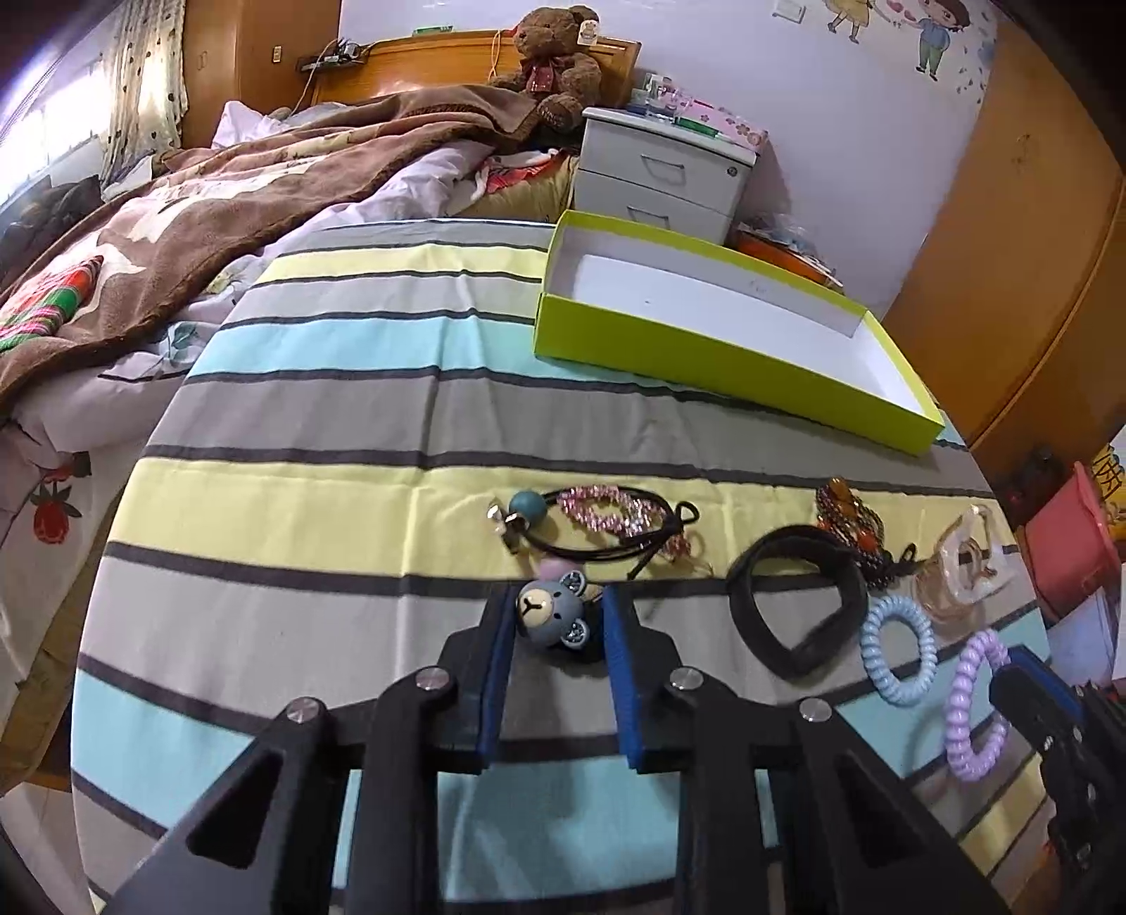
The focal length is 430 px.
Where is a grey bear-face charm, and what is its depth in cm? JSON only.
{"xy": [549, 608], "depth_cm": 11.4}
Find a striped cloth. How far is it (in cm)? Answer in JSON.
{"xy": [302, 541], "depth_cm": 13.3}
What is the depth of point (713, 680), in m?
0.08
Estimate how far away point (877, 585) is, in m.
0.15
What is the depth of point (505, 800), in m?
0.10
